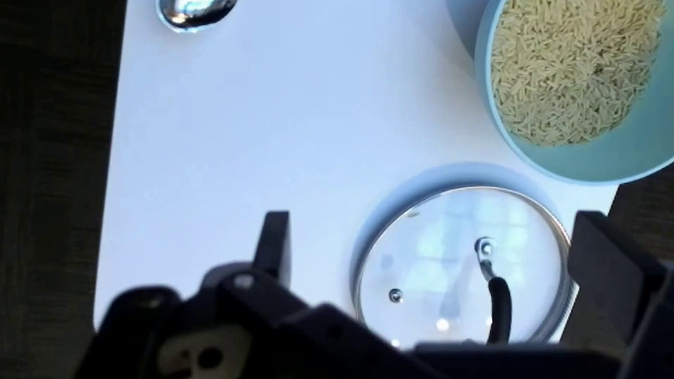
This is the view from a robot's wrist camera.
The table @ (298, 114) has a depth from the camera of 13.5 inches.
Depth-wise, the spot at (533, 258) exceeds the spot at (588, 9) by 2.9 inches.
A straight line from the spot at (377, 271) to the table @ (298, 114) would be 5.0 inches long.
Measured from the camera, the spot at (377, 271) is 15.0 inches away.
